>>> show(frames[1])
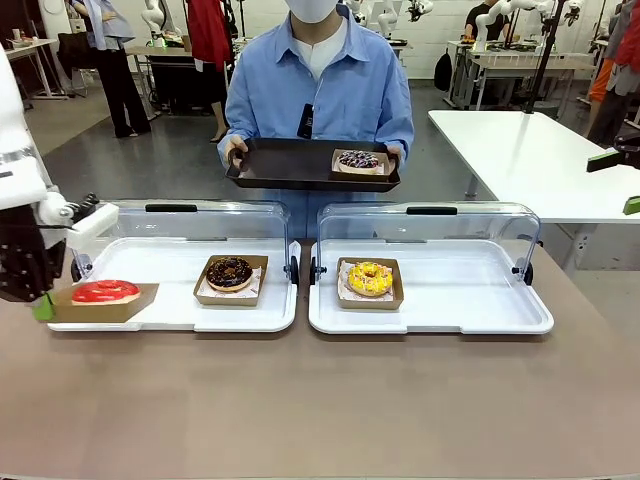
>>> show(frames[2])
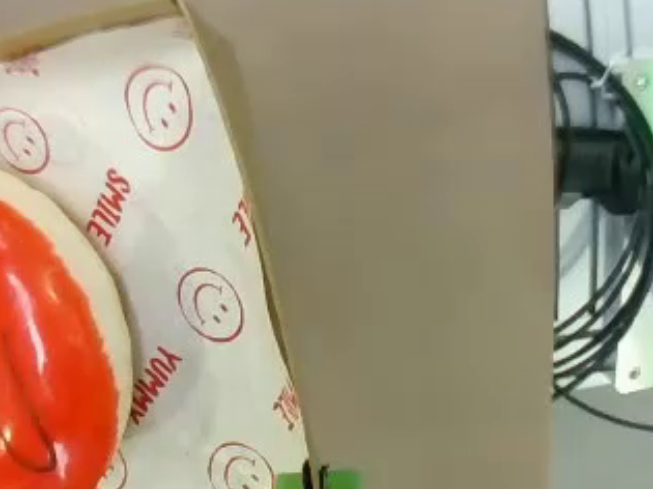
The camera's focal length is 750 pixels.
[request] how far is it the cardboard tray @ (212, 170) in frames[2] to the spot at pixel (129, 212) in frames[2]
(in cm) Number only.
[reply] 2.2
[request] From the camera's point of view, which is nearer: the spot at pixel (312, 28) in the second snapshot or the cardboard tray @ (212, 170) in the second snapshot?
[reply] cardboard tray @ (212, 170) in the second snapshot
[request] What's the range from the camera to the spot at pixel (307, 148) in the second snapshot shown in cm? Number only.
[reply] 30.9
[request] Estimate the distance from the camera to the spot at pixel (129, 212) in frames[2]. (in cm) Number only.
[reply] 15.8
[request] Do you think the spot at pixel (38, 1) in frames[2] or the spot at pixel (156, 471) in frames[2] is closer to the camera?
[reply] spot at pixel (156, 471) in frames[2]
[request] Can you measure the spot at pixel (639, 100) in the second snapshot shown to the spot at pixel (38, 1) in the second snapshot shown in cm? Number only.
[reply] 36.6
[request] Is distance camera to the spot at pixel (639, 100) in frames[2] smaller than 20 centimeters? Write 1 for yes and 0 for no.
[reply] 0
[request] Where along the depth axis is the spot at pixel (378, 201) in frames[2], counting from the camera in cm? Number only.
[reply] 32.1
